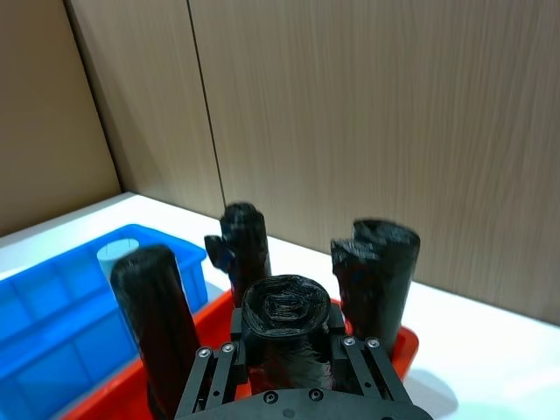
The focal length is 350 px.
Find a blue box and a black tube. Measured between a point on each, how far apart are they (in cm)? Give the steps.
Blue box: at (65, 336), depth ≈ 30.5 cm
Black tube: at (146, 284), depth ≈ 21.6 cm
Offset in the image plane ≈ 12.6 cm
Depth offset = 30.5 − 21.6 = 8.9 cm
Straight-line distance = √(offset in the image plane² + depth offset²) = √(12.6² + 8.9²) = 15.4 cm
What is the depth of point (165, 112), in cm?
65.4
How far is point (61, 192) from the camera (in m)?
0.79
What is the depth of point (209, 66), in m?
0.54
